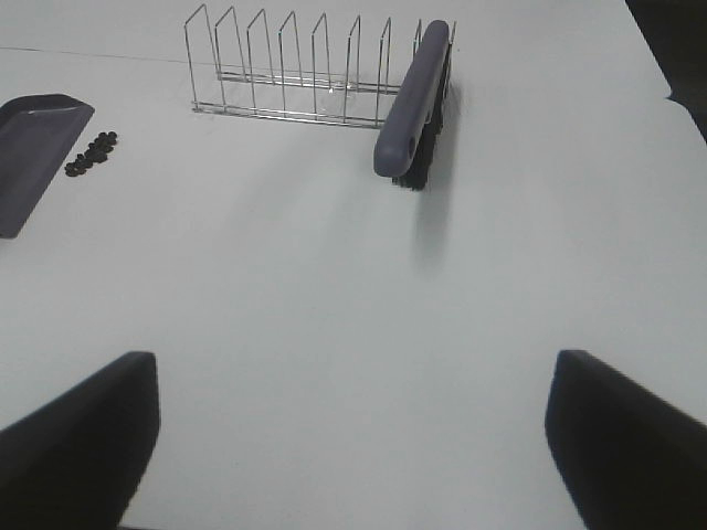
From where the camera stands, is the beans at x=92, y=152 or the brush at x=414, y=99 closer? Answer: the brush
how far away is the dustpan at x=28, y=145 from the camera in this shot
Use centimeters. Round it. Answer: roughly 61 cm
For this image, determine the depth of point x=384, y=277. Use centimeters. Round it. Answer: roughly 48 cm
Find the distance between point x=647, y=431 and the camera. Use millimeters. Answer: roughly 87 mm
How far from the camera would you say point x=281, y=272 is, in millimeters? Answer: roughly 484 mm
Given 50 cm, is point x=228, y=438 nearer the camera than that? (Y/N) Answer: Y
